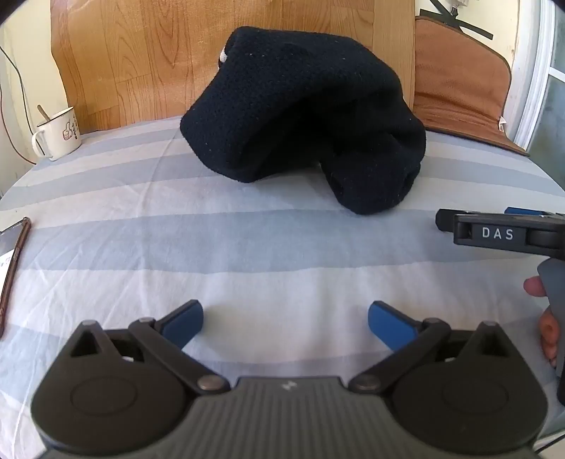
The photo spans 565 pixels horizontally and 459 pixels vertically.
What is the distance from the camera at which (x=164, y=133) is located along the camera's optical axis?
34.2cm

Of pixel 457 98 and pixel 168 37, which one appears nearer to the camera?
pixel 168 37

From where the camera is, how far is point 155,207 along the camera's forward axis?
0.208m

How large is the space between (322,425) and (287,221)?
0.518 ft

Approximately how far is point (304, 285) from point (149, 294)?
0.318 feet

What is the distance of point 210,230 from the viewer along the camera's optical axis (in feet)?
0.613

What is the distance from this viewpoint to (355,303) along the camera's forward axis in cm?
14.6

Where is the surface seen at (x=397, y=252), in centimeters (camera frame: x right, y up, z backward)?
(7.7, -0.7, -17.3)

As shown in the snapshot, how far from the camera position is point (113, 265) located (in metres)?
0.161

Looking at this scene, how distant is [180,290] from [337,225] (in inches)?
4.64

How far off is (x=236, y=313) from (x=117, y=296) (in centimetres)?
8.3

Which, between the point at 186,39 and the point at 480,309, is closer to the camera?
the point at 480,309

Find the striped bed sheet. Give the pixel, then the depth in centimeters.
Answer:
(247,254), 17.1 centimeters

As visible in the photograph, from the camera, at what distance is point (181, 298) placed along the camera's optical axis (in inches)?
5.77

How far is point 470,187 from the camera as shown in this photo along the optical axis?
24.1cm

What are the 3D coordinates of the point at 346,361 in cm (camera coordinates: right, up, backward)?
(3.0, -6.0, -12.2)

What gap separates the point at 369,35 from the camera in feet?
1.213

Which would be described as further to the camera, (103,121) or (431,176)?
(103,121)
